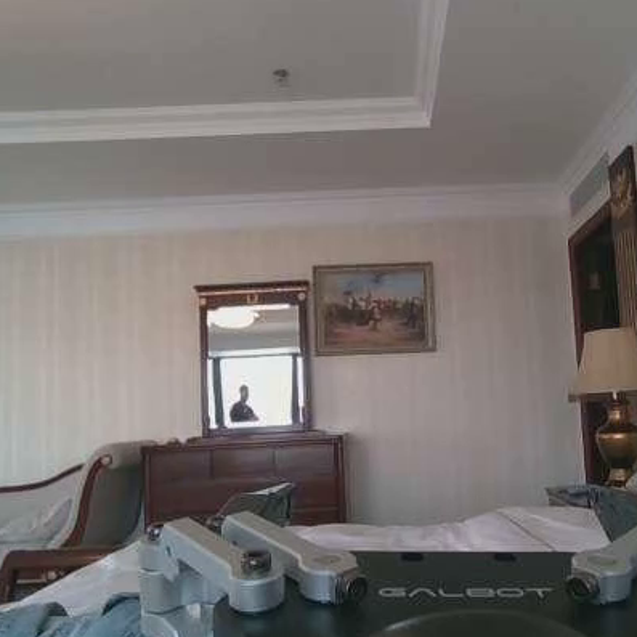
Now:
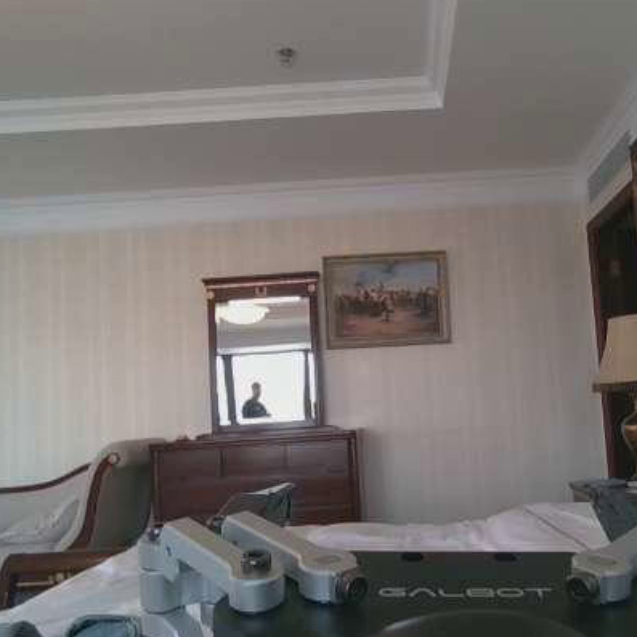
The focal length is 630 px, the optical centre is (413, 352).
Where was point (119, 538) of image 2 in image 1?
[110, 537]
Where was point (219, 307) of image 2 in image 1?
[210, 312]
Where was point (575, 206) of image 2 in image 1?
[558, 220]
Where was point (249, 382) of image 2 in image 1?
[237, 385]
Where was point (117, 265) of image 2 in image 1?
[112, 271]
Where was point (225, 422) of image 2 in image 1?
[214, 425]
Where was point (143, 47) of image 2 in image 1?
[143, 65]
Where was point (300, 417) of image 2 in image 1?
[288, 422]
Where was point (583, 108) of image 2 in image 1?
[564, 129]
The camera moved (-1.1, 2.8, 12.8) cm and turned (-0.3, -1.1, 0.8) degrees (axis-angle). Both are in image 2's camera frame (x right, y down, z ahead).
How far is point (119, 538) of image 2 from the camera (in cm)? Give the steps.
Match in image 1: (110, 537)
Lens distortion: small
Corrected for the turn = (110, 537) rotated by (0.3, 1.1, -0.8) degrees = (128, 536)
Disparity in x = 128 - 119 = 9 px, too small to triangulate
Depth ≈ 344.3 cm
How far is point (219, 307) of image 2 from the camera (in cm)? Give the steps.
Match in image 1: (210, 312)
Lens distortion: small
Corrected for the turn = (210, 312) rotated by (0.3, 1.1, -0.8) degrees = (223, 312)
Disparity in y = 312 - 307 = 5 px, too small to triangulate
Depth ≈ 392.9 cm
